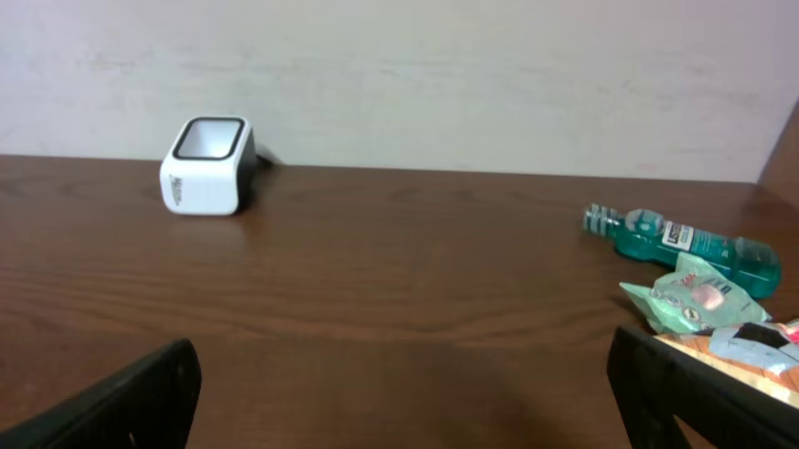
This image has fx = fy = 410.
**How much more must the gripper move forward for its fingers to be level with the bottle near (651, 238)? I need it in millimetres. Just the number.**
299

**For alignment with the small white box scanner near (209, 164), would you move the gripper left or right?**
left

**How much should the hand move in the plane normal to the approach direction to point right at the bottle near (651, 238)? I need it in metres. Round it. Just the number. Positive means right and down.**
+0.26, +0.11

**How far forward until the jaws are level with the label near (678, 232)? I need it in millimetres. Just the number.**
303

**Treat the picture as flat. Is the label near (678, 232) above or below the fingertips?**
above

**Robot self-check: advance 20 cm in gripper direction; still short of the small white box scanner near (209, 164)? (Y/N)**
Y

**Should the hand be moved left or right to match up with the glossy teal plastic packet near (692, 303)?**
right

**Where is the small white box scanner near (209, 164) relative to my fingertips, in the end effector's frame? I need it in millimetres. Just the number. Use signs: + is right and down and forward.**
-213, +57, +368

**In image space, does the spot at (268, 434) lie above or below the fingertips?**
below

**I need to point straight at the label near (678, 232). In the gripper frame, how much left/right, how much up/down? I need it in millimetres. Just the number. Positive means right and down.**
+289, +110

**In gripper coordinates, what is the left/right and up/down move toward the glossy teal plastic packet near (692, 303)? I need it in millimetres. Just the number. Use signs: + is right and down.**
+237, +122

